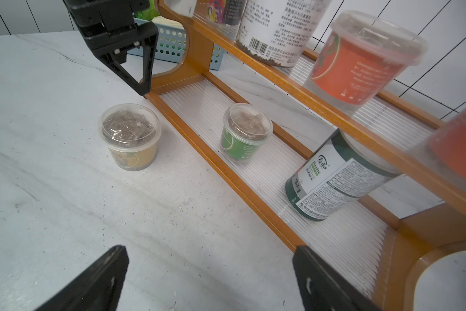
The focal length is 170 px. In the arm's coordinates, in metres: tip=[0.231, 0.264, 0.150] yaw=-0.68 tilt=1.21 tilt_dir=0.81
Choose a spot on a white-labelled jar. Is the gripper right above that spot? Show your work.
White-labelled jar: pixel (272, 29)
Going straight down, the gripper lands at: (186, 290)
Error right in the image ≈ 0.050 m
Error up in the image ≈ 0.187 m
Image right, in the arm's axes = (cos(yaw), sin(yaw)) = (cos(-0.68), sin(-0.68)) = (0.778, -0.629)
Image up, in the arm's axes = (-sin(yaw), cos(yaw)) = (0.629, 0.778)
Move = error right * image right + error up * image up = 0.050 * (0.778, -0.629) + 0.187 * (0.629, 0.778) = (0.157, 0.114) m
Target = tip + move = (0.231, 0.264) + (0.157, 0.114) = (0.388, 0.378) m
Distance to move = sqrt(0.157^2 + 0.114^2) = 0.194 m
Lined up (within 0.02 m)? 0.194 >= 0.02, so no
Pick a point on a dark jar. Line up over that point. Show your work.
Dark jar: pixel (337, 172)
Going straight down, the gripper lands at: (186, 290)
Error right in the image ≈ 0.152 m
Error up in the image ≈ 0.095 m
Image right, in the arm's axes = (cos(yaw), sin(yaw)) = (cos(-0.68), sin(-0.68)) = (0.778, -0.629)
Image up, in the arm's axes = (-sin(yaw), cos(yaw)) = (0.629, 0.778)
Move = error right * image right + error up * image up = 0.152 * (0.778, -0.629) + 0.095 * (0.629, 0.778) = (0.178, -0.022) m
Target = tip + move = (0.231, 0.264) + (0.178, -0.022) = (0.409, 0.242) m
Distance to move = sqrt(0.178^2 + (-0.022)^2) = 0.179 m
Lined up before the move (within 0.02 m)? 0.179 >= 0.02, so no
